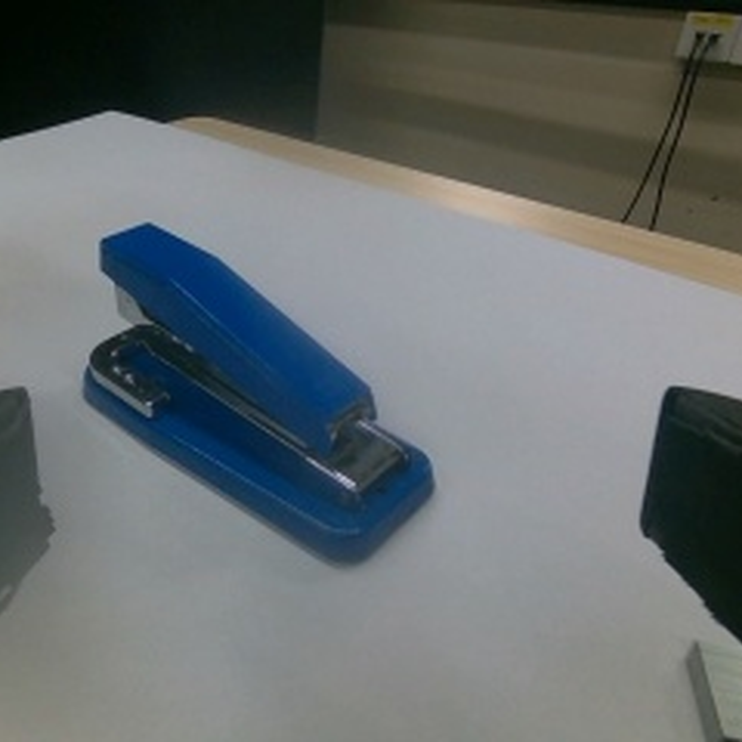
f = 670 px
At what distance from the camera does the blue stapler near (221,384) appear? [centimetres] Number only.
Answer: 23
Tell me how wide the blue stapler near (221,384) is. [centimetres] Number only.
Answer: 6
